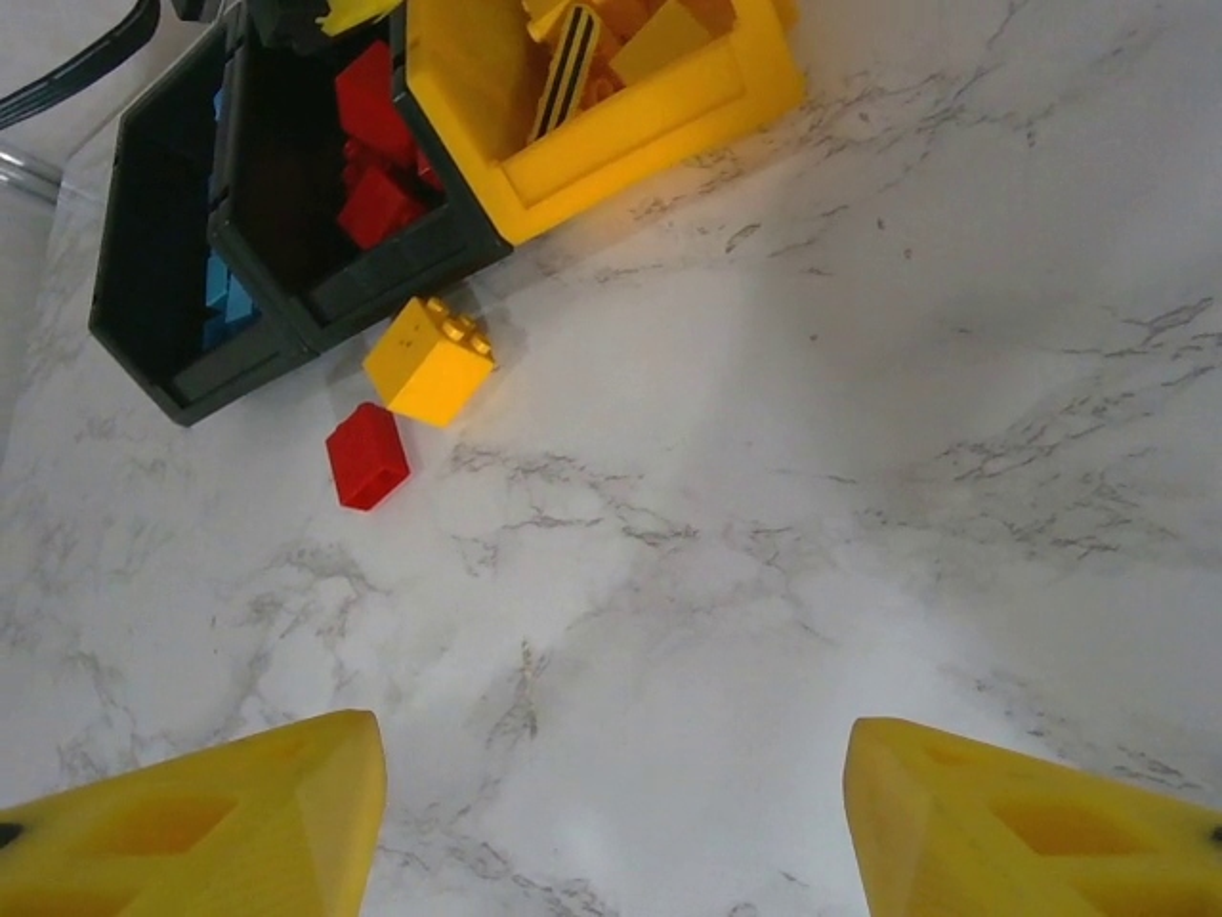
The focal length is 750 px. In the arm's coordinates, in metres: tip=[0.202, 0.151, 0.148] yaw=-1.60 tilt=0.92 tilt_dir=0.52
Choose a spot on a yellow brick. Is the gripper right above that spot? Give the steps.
Yellow brick: pixel (430, 360)
Spot straight below the gripper: (908, 732)
Gap right in the image ≈ -0.159 m
Gap up in the image ≈ 0.137 m
Image right, in the arm's axes = (cos(yaw), sin(yaw)) = (cos(-1.60), sin(-1.60)) = (-0.029, -1.000)
Image up, in the arm's axes = (-sin(yaw), cos(yaw)) = (1.000, -0.029)
Move = gap right × image right + gap up × image up = -0.159 × (-0.029, -1.000) + 0.137 × (1.000, -0.029) = (0.142, 0.155) m
New position = tip + move = (0.202, 0.151) + (0.142, 0.155) = (0.344, 0.306) m
Distance to move = √(0.142² + 0.155²) = 0.210 m
Lined up (within 0.02 m)? 0.210 ≥ 0.02, so no
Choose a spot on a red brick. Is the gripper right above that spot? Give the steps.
Red brick: pixel (365, 457)
Spot straight below the gripper: (908, 732)
Gap right in the image ≈ -0.213 m
Gap up in the image ≈ 0.111 m
Image right, in the arm's axes = (cos(yaw), sin(yaw)) = (cos(-1.60), sin(-1.60)) = (-0.029, -1.000)
Image up, in the arm's axes = (-sin(yaw), cos(yaw)) = (1.000, -0.029)
Move = gap right × image right + gap up × image up = -0.213 × (-0.029, -1.000) + 0.111 × (1.000, -0.029) = (0.117, 0.210) m
New position = tip + move = (0.202, 0.151) + (0.117, 0.210) = (0.319, 0.361) m
Distance to move = √(0.117² + 0.210²) = 0.240 m
Lined up (within 0.02 m)? 0.240 ≥ 0.02, so no
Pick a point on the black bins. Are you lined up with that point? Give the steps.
Black bins: pixel (144, 289)
Spot straight below the gripper: (908, 732)
Gap right in the image ≈ -0.357 m
Gap up in the image ≈ 0.221 m
Image right, in the arm's axes = (cos(yaw), sin(yaw)) = (cos(-1.60), sin(-1.60)) = (-0.029, -1.000)
Image up, in the arm's axes = (-sin(yaw), cos(yaw)) = (1.000, -0.029)
Move = gap right × image right + gap up × image up = -0.357 × (-0.029, -1.000) + 0.221 × (1.000, -0.029) = (0.231, 0.351) m
New position = tip + move = (0.202, 0.151) + (0.231, 0.351) = (0.433, 0.502) m
Distance to move = √(0.231² + 0.351²) = 0.420 m
Lined up (within 0.02 m)? 0.420 ≥ 0.02, so no
